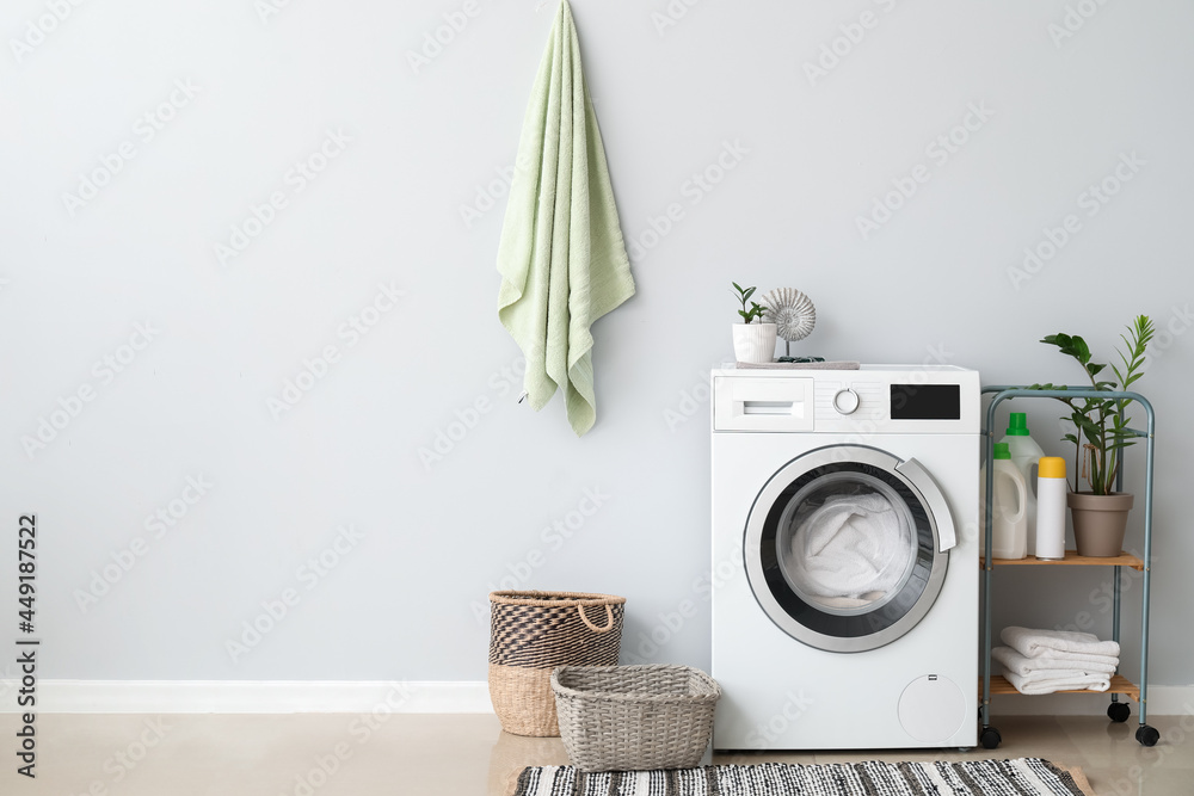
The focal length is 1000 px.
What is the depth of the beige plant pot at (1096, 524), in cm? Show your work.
Edges: (1067, 503), (1133, 503)
True size ≈ 15.3 cm
Apparent size = 1133 − 1067 = 66 px
Distance = focal length × true size / apparent size = 1000 × 15.3 / 66 = 231.8 cm
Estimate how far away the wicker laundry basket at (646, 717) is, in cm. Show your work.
Edges: (554, 700), (720, 695)
True size ≈ 35.2 cm
Apparent size = √((720 − 554)² + (700 − 695)²) = 166 px
Distance = focal length × true size / apparent size = 1000 × 35.2 / 166 = 212.0 cm
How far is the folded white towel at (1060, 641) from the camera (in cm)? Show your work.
Edges: (1001, 640), (1120, 650)
True size ≈ 27.5 cm
Apparent size = √((1120 − 1001)² + (650 − 640)²) = 119 px
Distance = focal length × true size / apparent size = 1000 × 27.5 / 119 = 231.1 cm
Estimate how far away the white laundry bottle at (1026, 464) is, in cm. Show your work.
Edges: (1006, 429), (1035, 552)
True size ≈ 30.3 cm
Apparent size = √((1035 − 1006)² + (552 − 429)²) = 126 px
Distance = focal length × true size / apparent size = 1000 × 30.3 / 126 = 240.5 cm
